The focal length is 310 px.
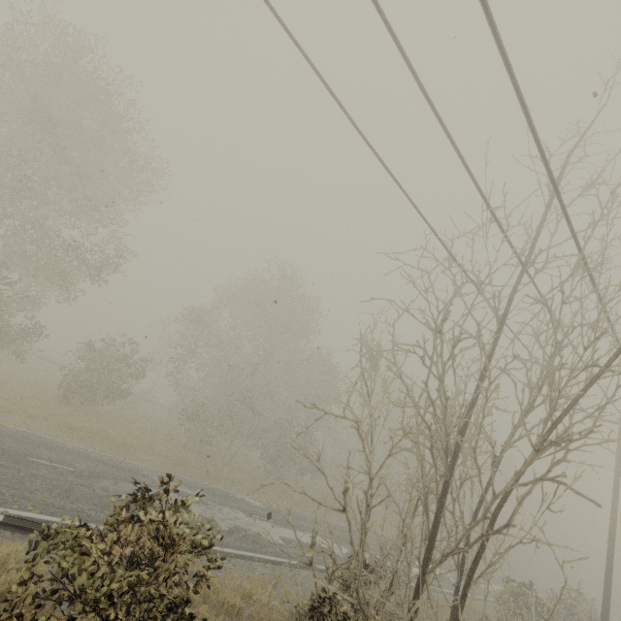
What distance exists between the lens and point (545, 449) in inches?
217

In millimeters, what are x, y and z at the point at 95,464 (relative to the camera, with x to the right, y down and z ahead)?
(-9144, 6544, 13211)

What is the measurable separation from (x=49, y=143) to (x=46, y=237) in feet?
18.4

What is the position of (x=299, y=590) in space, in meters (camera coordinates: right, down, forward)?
(-0.41, 10.23, 11.35)

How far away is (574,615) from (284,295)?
28.9m

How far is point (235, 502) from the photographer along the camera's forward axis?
16.9 meters

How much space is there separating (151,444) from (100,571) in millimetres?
18484

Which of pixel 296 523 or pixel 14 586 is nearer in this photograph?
pixel 14 586

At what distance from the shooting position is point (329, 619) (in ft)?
19.8

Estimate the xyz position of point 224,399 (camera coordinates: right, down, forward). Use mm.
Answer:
(-7104, 7345, 25688)

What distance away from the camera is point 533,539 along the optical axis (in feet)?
16.2

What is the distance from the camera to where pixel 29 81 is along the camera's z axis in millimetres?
14945

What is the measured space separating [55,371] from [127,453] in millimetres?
20236

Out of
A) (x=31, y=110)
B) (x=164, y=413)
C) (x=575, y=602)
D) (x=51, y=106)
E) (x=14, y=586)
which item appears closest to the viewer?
(x=14, y=586)

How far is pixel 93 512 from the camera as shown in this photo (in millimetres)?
9680

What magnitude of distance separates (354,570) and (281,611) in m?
2.75

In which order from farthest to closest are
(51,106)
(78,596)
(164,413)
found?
(164,413) → (51,106) → (78,596)

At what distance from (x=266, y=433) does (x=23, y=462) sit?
1962 cm

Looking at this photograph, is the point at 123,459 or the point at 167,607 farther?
the point at 123,459

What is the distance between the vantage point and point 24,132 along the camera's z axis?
48.3 feet

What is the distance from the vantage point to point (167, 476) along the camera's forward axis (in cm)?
559

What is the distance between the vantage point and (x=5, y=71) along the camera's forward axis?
14.4 metres
